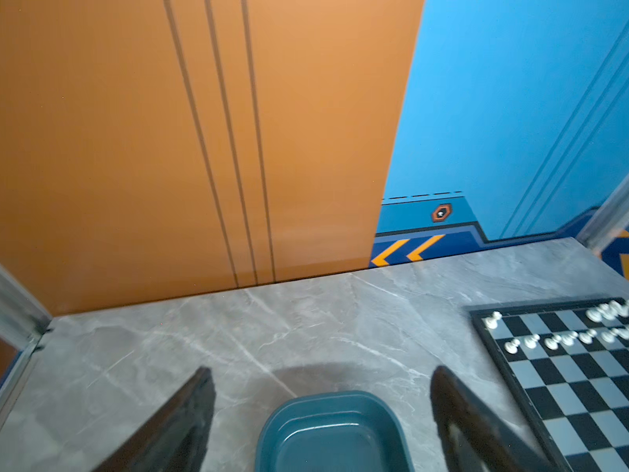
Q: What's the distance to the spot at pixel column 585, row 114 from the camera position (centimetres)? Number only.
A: 43.1
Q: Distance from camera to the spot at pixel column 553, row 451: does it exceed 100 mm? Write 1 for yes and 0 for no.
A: 1
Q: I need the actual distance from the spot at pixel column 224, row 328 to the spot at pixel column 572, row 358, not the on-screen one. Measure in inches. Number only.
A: 22.3
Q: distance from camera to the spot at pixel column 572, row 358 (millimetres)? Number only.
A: 408
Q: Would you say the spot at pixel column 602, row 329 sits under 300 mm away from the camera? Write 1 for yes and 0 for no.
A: 0
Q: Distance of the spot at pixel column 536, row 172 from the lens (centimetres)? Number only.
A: 49.9
